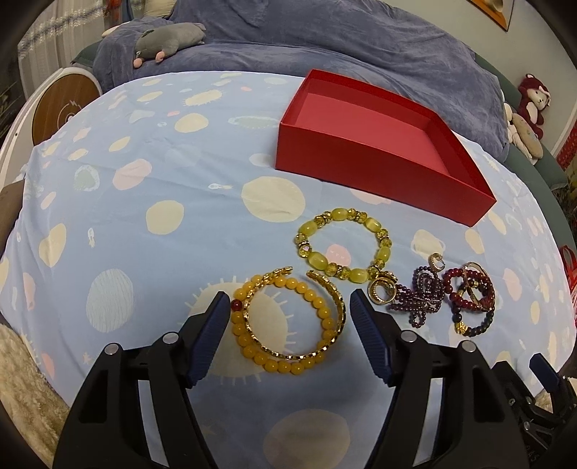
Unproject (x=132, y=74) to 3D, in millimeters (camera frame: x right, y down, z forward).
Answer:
(-741, -753, 639)

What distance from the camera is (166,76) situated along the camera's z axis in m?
0.377

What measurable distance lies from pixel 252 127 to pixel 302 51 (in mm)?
886

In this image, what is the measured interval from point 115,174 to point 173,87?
276mm

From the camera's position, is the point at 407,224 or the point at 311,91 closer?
the point at 407,224

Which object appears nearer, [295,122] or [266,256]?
[266,256]

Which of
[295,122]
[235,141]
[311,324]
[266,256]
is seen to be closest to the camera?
[311,324]

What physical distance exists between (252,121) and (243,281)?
206mm

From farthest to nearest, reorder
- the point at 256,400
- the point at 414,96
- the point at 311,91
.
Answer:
the point at 414,96, the point at 311,91, the point at 256,400

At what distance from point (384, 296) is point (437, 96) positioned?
1151mm

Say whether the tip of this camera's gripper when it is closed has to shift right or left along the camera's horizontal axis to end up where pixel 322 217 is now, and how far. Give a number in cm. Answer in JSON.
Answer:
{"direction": "right", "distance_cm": 2.7}

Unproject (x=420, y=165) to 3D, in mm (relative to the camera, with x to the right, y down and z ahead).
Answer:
(112, -59, 160)

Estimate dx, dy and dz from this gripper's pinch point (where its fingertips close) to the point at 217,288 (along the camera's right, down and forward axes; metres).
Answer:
(-0.045, 0.000, 0.002)

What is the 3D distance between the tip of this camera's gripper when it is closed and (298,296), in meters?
0.010

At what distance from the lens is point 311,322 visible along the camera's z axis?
12.8 centimetres

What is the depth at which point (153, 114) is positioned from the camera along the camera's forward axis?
250 millimetres

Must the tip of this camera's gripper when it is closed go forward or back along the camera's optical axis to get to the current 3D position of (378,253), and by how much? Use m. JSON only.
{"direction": "forward", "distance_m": 0.028}

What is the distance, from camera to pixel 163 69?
0.654 meters

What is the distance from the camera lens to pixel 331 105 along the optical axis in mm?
312

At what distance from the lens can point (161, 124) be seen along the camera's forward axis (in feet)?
0.769

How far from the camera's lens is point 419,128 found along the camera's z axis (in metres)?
0.330

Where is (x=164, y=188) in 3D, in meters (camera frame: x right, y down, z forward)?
(-0.110, -0.041, 0.173)

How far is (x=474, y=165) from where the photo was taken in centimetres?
19.9

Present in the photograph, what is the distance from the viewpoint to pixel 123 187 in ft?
0.552

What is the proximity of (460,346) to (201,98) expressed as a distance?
40.4 centimetres

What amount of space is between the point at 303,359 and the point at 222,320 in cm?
5.2

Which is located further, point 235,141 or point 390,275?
point 235,141
